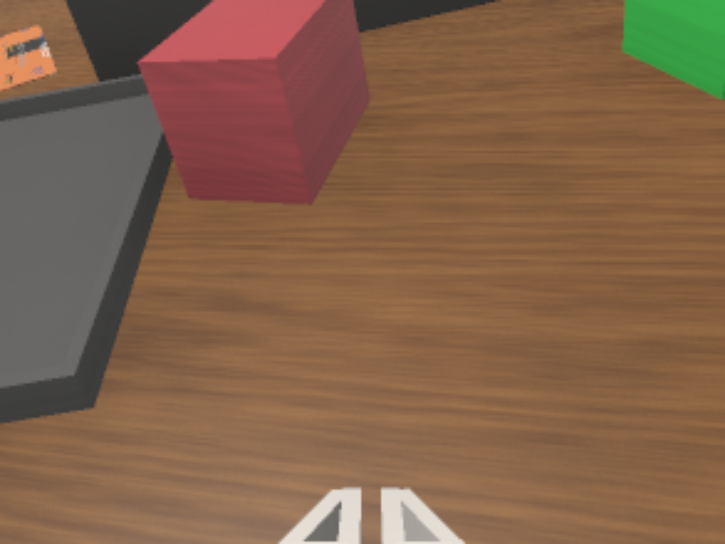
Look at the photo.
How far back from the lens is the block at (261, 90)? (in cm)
16.5 centimetres
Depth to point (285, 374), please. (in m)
0.143 metres
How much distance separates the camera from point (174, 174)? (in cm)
21.1 centimetres
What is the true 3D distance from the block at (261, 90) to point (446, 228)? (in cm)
5.8 centimetres
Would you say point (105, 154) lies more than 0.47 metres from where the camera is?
No
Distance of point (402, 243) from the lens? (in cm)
16.8 centimetres
